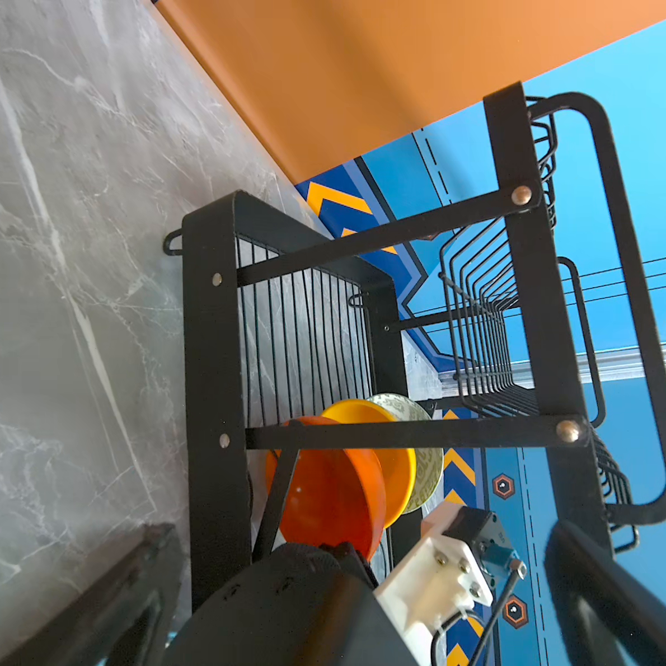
<question>How far are the gripper fingertips from the dish rack located at <292, 325>, in mm?</question>
<answer>My estimate: 313 mm.</answer>
